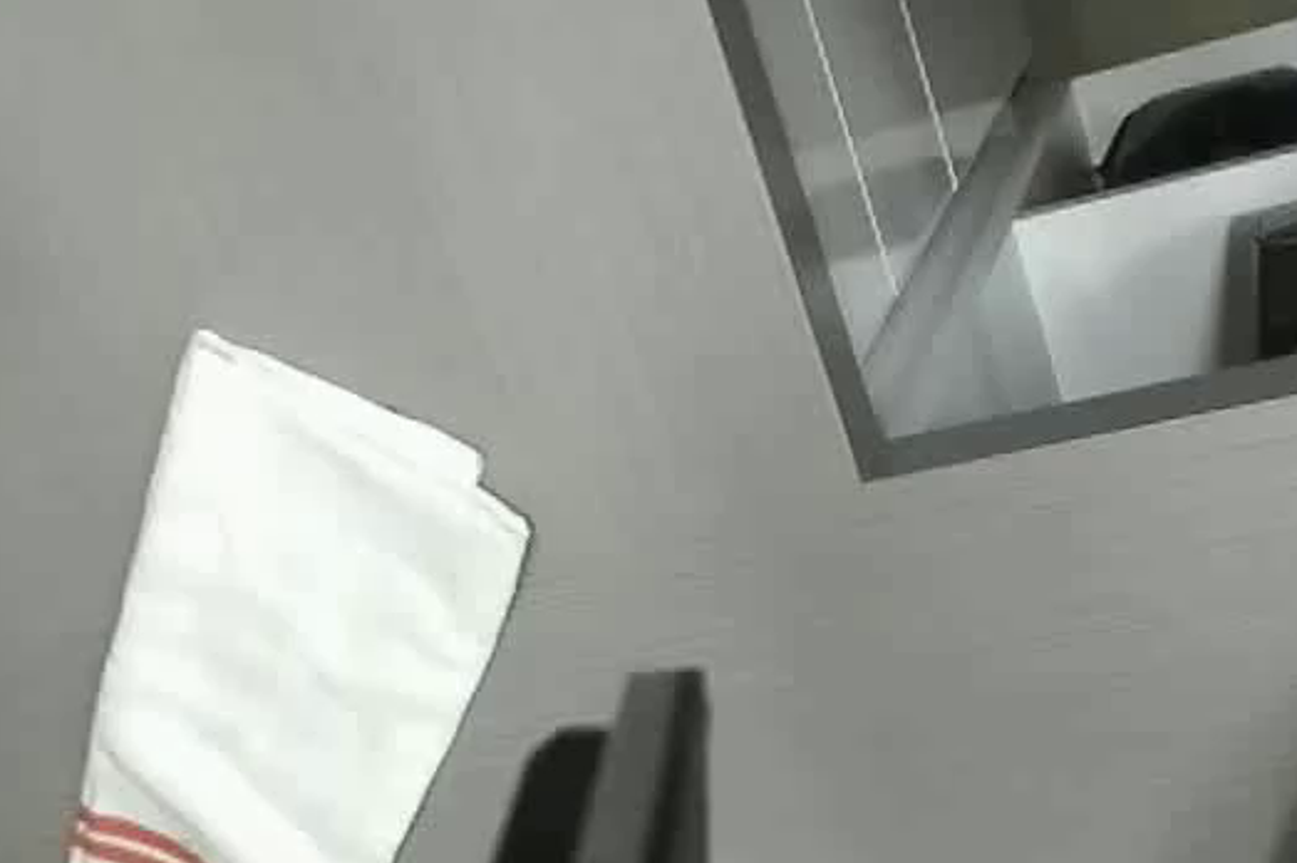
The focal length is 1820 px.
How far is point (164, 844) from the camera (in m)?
0.842
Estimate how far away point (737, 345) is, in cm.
67.2
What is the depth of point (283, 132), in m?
0.680
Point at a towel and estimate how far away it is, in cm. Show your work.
Location: (328, 549)
Opposite edges: (108, 656), (449, 745)
Size in the image = √((449 − 108)² + (745 − 656)²) = 352 px
Physical size ≈ 16.0 cm
Depth = focal length × physical size / size in the image = 1820 × 16.0 / 352 = 82.7 cm
